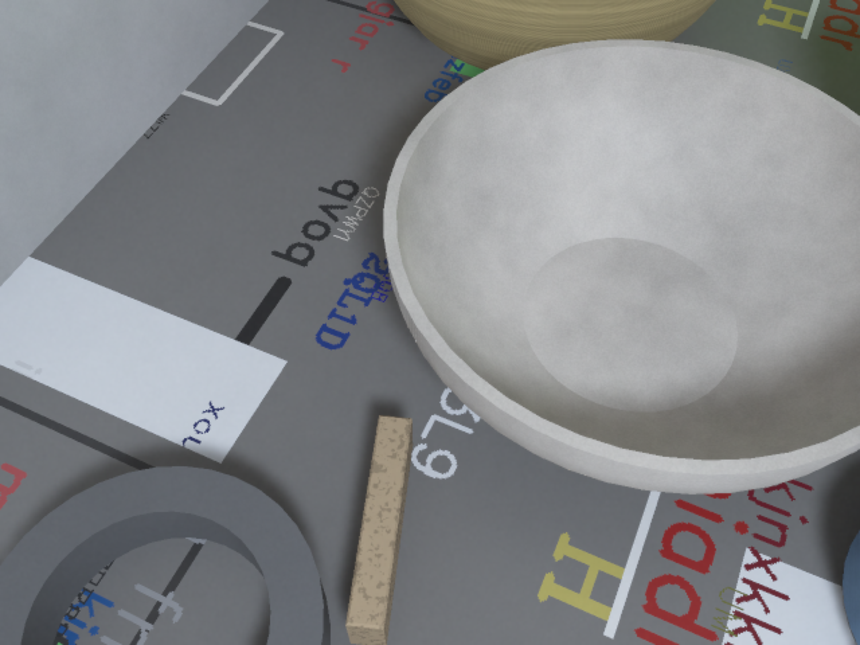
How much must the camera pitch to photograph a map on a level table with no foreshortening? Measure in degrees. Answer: ~35°.
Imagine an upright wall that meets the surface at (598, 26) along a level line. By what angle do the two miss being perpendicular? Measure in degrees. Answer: ~76°.
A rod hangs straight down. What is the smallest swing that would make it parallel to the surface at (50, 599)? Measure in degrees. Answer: ~0°.
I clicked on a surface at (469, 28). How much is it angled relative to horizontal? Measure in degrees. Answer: ~70°.
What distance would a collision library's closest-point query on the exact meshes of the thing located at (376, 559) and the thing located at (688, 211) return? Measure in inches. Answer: ~0.8 in.
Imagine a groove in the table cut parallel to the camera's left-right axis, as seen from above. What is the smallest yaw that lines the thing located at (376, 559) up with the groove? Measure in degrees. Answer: ~84°.
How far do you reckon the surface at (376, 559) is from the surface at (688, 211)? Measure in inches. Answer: ~8.2 in.
